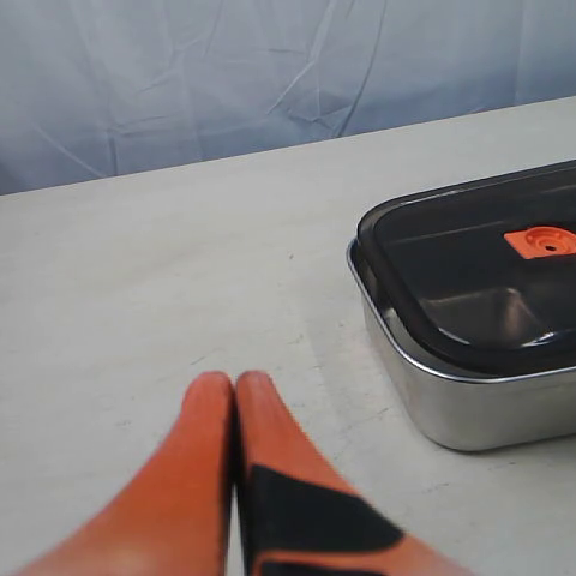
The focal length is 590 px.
the lid seen at (493, 269) sideways correction	Right: 5.4 in.
remaining end effector advance to the lid seen at (493, 269)	7.3 in.
forward reach from the jaw tips to the orange valve seen at (541, 240)	8.0 in.
the orange valve seen at (541, 240) L/R of the gripper	Right.
